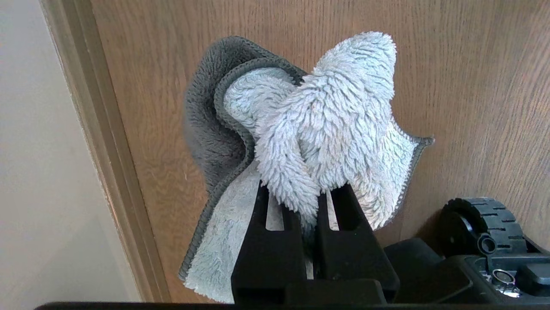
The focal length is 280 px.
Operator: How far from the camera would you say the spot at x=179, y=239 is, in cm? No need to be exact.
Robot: 57
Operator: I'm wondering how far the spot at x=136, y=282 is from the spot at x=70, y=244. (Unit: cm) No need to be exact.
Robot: 19
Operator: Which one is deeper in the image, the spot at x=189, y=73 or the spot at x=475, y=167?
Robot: spot at x=475, y=167
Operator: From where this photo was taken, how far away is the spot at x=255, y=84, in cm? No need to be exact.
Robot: 13
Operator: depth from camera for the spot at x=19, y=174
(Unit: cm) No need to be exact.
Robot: 30
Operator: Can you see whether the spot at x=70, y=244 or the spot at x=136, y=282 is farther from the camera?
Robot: spot at x=136, y=282
